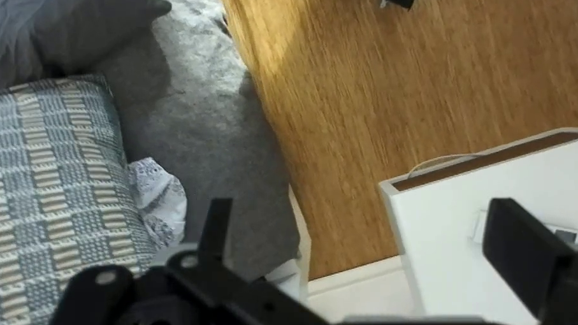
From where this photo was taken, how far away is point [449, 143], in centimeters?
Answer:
Roughly 124.6 centimeters from the viewpoint.
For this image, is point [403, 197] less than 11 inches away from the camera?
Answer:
no
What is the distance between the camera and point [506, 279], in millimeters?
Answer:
Estimated at 150 millimeters.
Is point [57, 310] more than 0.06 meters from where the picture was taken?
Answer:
yes
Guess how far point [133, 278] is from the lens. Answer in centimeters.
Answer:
Its depth is about 11.3 centimeters.
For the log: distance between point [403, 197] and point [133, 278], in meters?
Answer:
About 0.557 meters.
